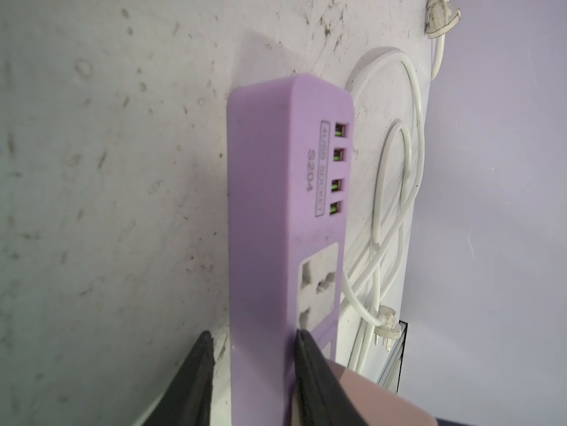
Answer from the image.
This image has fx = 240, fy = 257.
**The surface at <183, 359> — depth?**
Looks like 9 centimeters.

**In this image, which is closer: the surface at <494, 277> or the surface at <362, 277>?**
The surface at <362, 277> is in front.

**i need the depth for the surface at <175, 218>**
I'd estimate 8 centimeters.

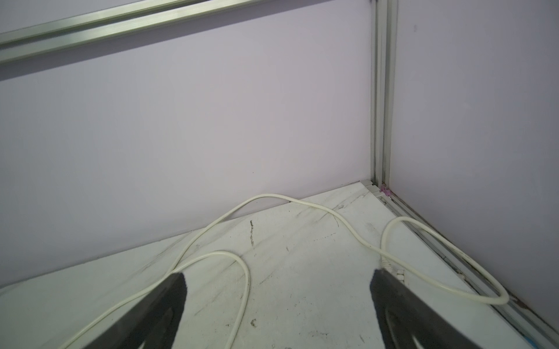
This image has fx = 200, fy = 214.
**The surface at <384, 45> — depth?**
Looks like 37 centimeters.

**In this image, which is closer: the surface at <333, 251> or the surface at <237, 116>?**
The surface at <333, 251> is in front.

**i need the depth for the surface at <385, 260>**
I'd estimate 30 centimeters.

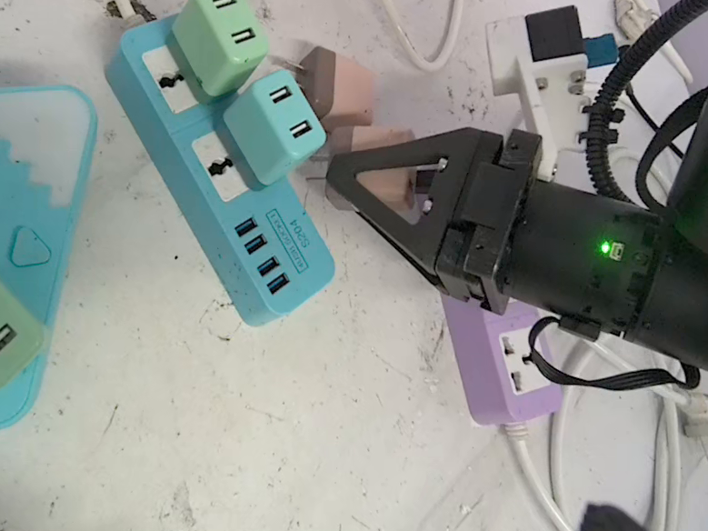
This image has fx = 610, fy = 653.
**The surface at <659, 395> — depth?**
Looks like 51 centimeters.

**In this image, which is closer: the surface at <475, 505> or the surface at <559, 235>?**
The surface at <559, 235> is in front.

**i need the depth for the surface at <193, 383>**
I'd estimate 31 centimeters.

